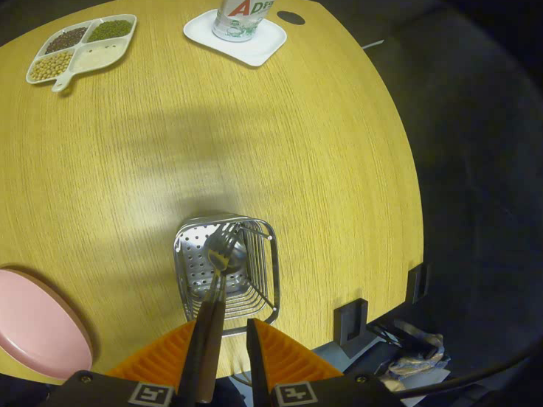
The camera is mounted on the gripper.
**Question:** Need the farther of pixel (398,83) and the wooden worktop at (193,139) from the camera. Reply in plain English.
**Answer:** Given pixel (398,83) and the wooden worktop at (193,139), the farther one from the lens is pixel (398,83).

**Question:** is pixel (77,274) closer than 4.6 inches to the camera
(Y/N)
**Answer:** N

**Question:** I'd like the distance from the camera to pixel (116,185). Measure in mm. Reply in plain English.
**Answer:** Pixel (116,185) has a depth from the camera of 217 millimeters.

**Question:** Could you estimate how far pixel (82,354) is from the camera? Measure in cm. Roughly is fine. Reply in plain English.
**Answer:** The range from the camera to pixel (82,354) is 16 centimeters.

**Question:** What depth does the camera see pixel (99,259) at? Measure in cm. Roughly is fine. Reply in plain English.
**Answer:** The distance between the lens and pixel (99,259) is 21 centimeters.

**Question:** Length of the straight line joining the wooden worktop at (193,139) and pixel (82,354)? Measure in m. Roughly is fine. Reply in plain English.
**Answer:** The distance from the wooden worktop at (193,139) to pixel (82,354) is 0.35 meters.

